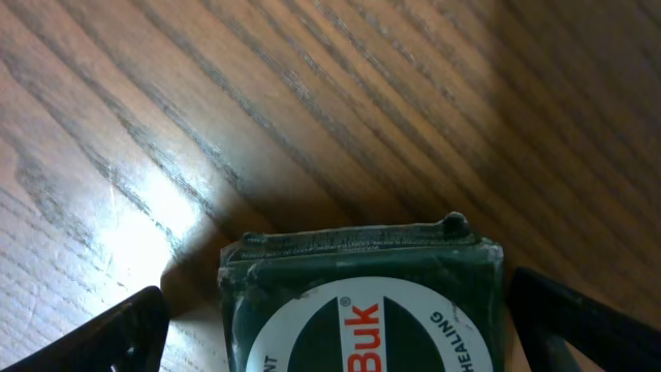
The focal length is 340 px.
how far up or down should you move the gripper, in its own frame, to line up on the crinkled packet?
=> up by 1.8 cm
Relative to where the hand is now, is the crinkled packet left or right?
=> right
